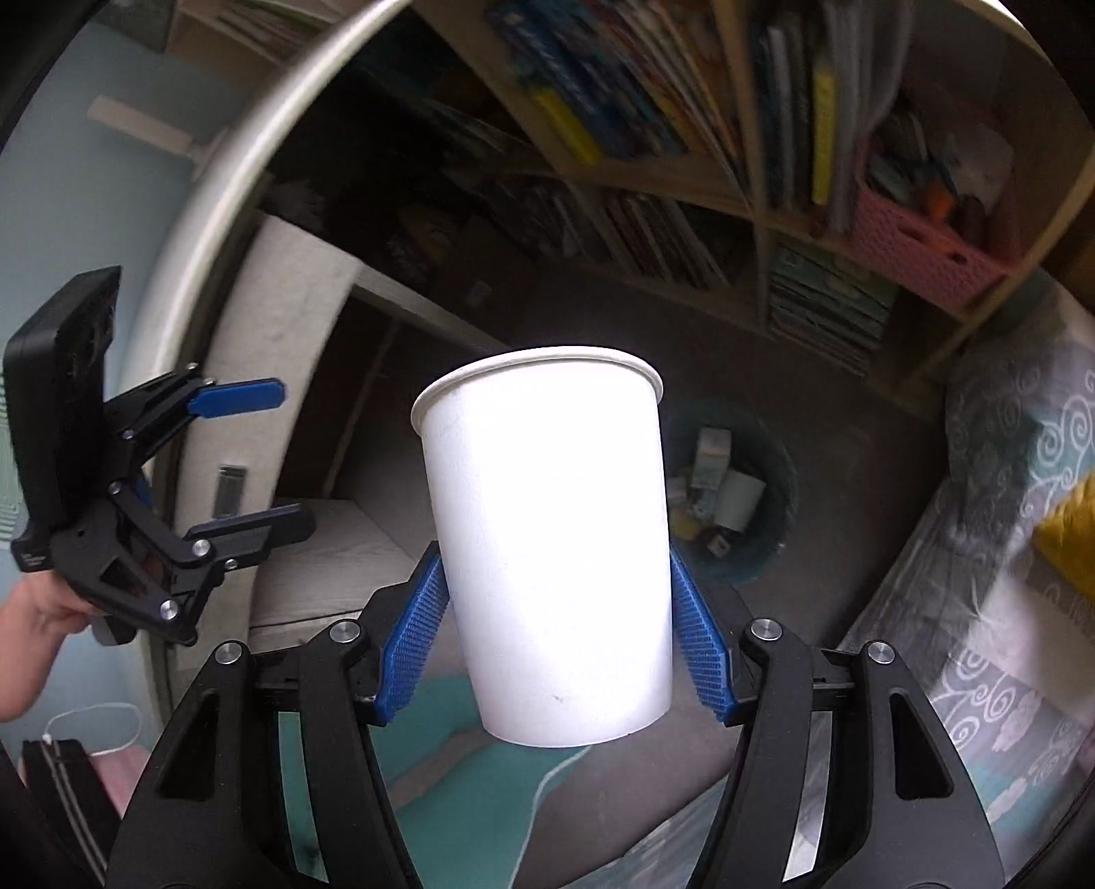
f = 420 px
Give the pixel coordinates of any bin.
(773, 466)
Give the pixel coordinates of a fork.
This image doesn't seem to have a fork in it.
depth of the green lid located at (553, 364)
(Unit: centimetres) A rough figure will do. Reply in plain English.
The camera can't see the green lid from here.
